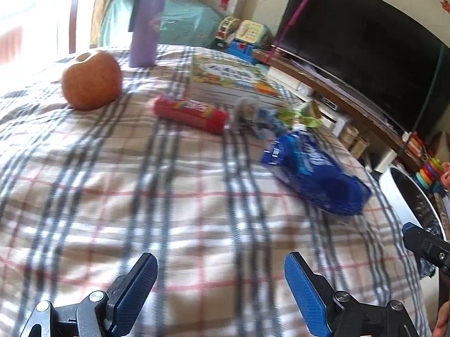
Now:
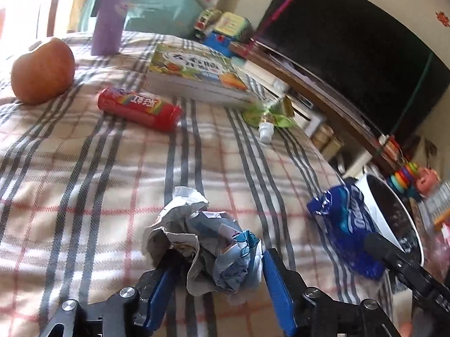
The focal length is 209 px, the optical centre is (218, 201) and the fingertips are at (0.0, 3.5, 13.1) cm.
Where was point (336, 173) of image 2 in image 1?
[363, 167]
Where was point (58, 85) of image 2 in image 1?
[109, 92]
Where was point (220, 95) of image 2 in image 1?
[256, 101]
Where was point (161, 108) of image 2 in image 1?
[212, 112]
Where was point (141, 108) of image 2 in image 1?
[194, 113]
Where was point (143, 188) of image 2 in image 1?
[206, 177]
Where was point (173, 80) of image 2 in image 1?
[213, 89]
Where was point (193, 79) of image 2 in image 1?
[230, 87]
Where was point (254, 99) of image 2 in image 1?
[285, 104]
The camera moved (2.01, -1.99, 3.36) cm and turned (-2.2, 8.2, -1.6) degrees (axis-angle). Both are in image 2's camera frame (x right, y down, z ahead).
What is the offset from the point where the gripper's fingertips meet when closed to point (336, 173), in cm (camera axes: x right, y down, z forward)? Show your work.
In image 1: (363, 167)
Lens distortion: too large to triangulate
Depth by eye ≈ 27.5 cm
Right of the camera ≈ 17.6 cm
Down from the camera ≈ -4.1 cm
Offset = (right, down, depth) - fingertips = (17.6, -4.1, 27.5) - (0.0, 3.5, 13.1) = (17.6, -7.6, 14.4) cm
Between the fingers? no
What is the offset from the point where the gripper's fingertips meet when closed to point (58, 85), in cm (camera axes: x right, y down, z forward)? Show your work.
In image 1: (109, 92)
Lens distortion: too large to triangulate
Depth by eye ≈ 16.3 cm
Right of the camera ≈ -19.2 cm
Down from the camera ≈ -13.9 cm
Offset = (right, down, depth) - fingertips = (-19.2, -13.9, 16.3) - (0.0, 3.5, 13.1) = (-19.2, -17.4, 3.2) cm
Between the fingers? no
